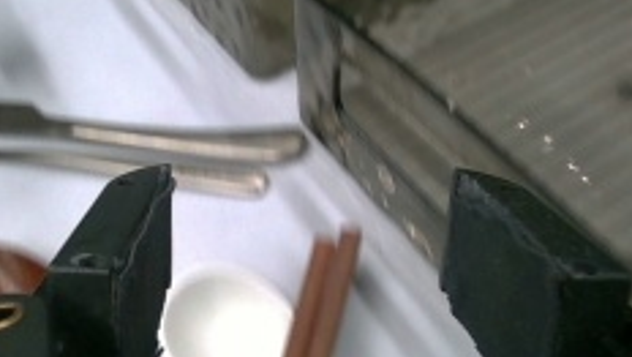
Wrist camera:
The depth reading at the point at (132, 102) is 0.282 m.
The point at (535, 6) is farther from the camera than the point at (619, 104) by 0.044 m.
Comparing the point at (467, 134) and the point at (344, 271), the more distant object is the point at (344, 271).
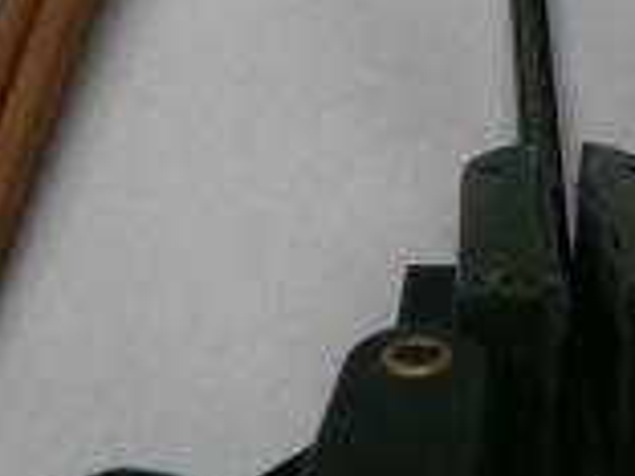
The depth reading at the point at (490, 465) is 0.066 m.
